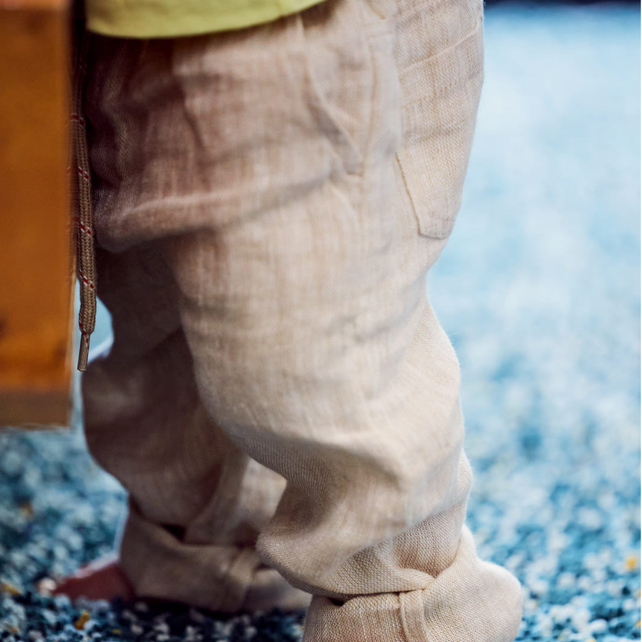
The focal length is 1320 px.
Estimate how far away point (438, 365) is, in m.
0.583
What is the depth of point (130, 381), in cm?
70.7
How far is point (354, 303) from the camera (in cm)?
54.3
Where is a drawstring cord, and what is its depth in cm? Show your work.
Position in the image: (82, 200)
Opposite edges: (80, 21), (85, 367)
Apparent size = sqrt((85 - 80)^2 + (367 - 21)^2) = 346 px
Real size: about 15.0 cm
Depth = focal length * real size / apparent size = 1320 * 15.0 / 346 = 57.2 cm
